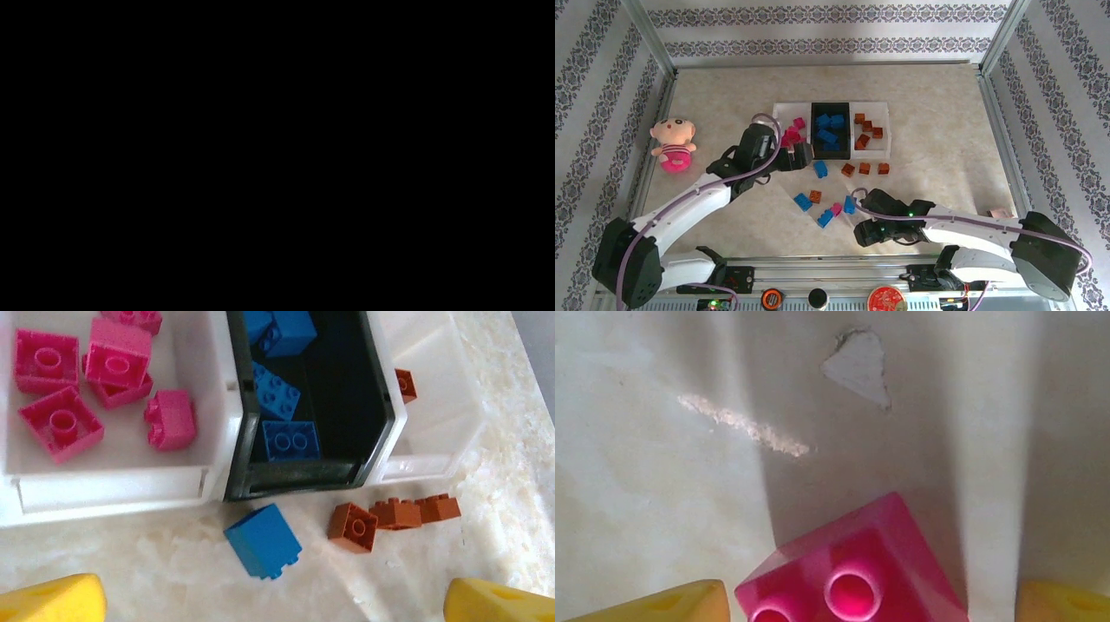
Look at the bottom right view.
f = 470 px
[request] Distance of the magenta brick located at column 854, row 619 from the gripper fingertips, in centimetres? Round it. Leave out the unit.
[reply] 2
